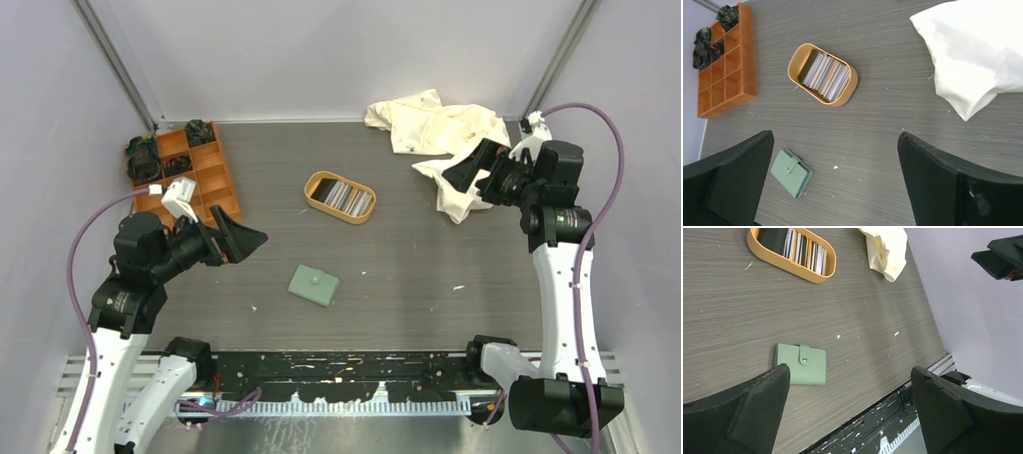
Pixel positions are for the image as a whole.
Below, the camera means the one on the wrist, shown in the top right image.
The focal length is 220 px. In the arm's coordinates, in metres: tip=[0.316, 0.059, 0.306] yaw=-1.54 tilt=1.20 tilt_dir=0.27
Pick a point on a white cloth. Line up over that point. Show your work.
White cloth: pixel (988, 52)
Spot straight below the gripper: (920, 154)
Offset right in the image ~ 0.120 m
Offset up in the image ~ 0.131 m
Image right, in the arm's axes = (cos(yaw), sin(yaw)) = (cos(-1.54), sin(-1.54)) = (0.031, -1.000)
Image up, in the arm's axes = (-sin(yaw), cos(yaw)) = (1.000, 0.031)
Move = offset right * image right + offset up * image up = 0.120 * (0.031, -1.000) + 0.131 * (1.000, 0.031) = (0.135, -0.116) m
Target = tip + move = (0.316, 0.059) + (0.135, -0.116) = (0.451, -0.057) m
Distance to move = sqrt(0.135**2 + (-0.116)**2) = 0.178 m
Lined up before moving (within 0.02 m)? 0.178 >= 0.02, so no
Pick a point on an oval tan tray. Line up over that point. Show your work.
Oval tan tray: pixel (850, 88)
Spot straight below the gripper: (920, 154)
Offset right in the image ~ -0.126 m
Offset up in the image ~ 0.142 m
Image right, in the arm's axes = (cos(yaw), sin(yaw)) = (cos(-1.54), sin(-1.54)) = (0.031, -1.000)
Image up, in the arm's axes = (-sin(yaw), cos(yaw)) = (1.000, 0.031)
Move = offset right * image right + offset up * image up = -0.126 * (0.031, -1.000) + 0.142 * (1.000, 0.031) = (0.138, 0.130) m
Target = tip + move = (0.316, 0.059) + (0.138, 0.130) = (0.454, 0.189) m
Distance to move = sqrt(0.138**2 + 0.130**2) = 0.190 m
Lined up before moving (within 0.02 m)? 0.190 >= 0.02, so no
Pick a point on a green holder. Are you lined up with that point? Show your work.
Green holder: pixel (791, 172)
Spot straight below the gripper: (920, 154)
Offset right in the image ~ -0.298 m
Offset up in the image ~ -0.035 m
Image right, in the arm's axes = (cos(yaw), sin(yaw)) = (cos(-1.54), sin(-1.54)) = (0.031, -1.000)
Image up, in the arm's axes = (-sin(yaw), cos(yaw)) = (1.000, 0.031)
Move = offset right * image right + offset up * image up = -0.298 * (0.031, -1.000) + (-0.035) * (1.000, 0.031) = (-0.044, 0.297) m
Target = tip + move = (0.316, 0.059) + (-0.044, 0.297) = (0.272, 0.356) m
Distance to move = sqrt((-0.044)**2 + 0.297**2) = 0.300 m
Lined up (within 0.02 m)? 0.300 >= 0.02, so no
